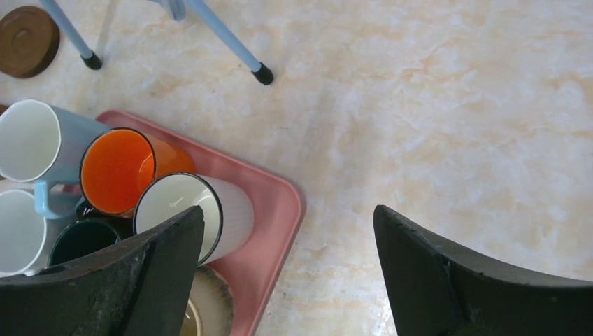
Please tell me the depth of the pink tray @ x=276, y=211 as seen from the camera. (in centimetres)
35.2 centimetres

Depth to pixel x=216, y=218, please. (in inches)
10.8 inches

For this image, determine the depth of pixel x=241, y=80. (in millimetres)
382 millimetres

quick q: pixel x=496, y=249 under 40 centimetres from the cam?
yes

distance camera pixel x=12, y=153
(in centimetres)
29.6 centimetres

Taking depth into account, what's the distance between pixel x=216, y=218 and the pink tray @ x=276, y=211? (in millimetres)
93 millimetres

